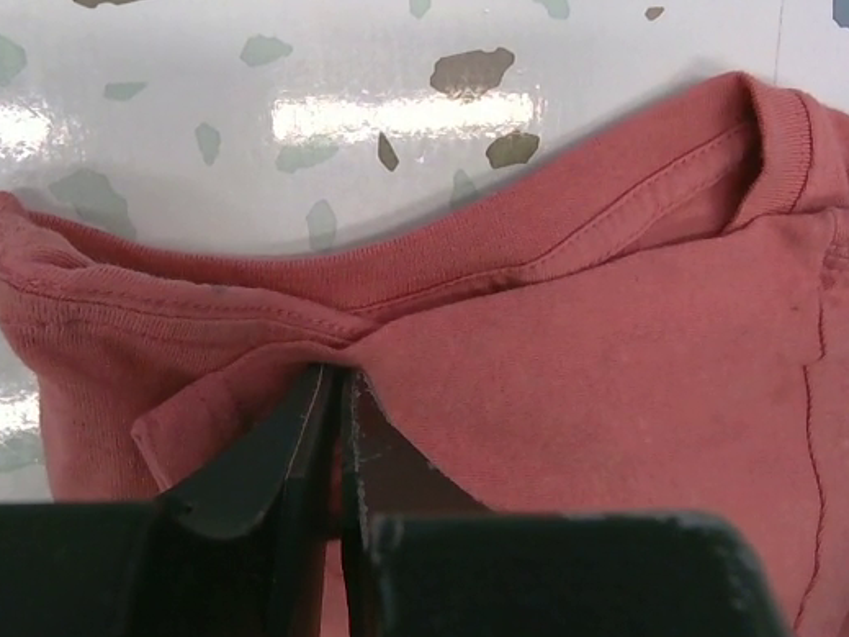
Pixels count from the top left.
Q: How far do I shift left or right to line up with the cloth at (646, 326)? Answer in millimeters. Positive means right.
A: 78
